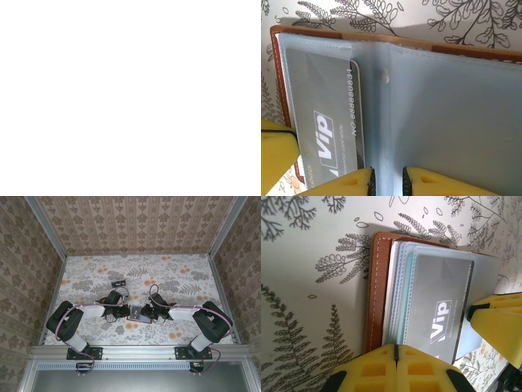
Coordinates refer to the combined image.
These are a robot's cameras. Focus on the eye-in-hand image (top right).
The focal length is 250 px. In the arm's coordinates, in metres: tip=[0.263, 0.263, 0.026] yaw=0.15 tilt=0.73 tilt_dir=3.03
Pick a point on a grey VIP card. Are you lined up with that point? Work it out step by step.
Grey VIP card: pixel (324, 122)
Spot straight below the gripper: (398, 172)
Offset right in the picture ≈ -0.039 m
Offset up in the picture ≈ 0.012 m
Picture right, in the arm's axes = (cos(yaw), sin(yaw)) = (cos(0.15), sin(0.15)) = (0.989, 0.149)
Picture up, in the arm's axes = (-sin(yaw), cos(yaw)) = (-0.149, 0.989)
Move = offset right × picture right + offset up × picture up = -0.039 × (0.989, 0.149) + 0.012 × (-0.149, 0.989) = (-0.040, 0.006) m
Target = tip + move = (0.263, 0.263) + (-0.040, 0.006) = (0.223, 0.269) m
Distance to move = √((-0.040)² + 0.006²) = 0.040 m
Lined up (within 0.02 m)? 0.040 ≥ 0.02, so no
